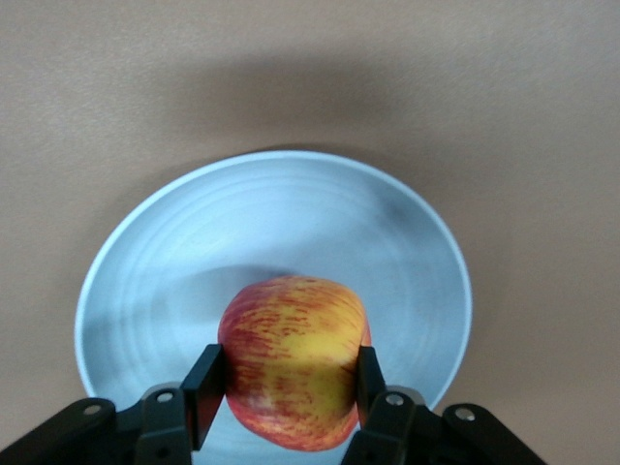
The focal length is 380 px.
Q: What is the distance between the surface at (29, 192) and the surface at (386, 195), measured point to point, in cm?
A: 16.6 centimeters
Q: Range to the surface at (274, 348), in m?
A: 0.129 meters
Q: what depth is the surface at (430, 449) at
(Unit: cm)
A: 10.3 centimeters
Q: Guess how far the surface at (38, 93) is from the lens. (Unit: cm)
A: 15.9 centimeters
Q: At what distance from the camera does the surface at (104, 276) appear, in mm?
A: 166 millimeters
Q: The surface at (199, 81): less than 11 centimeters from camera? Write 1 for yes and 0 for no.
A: 0
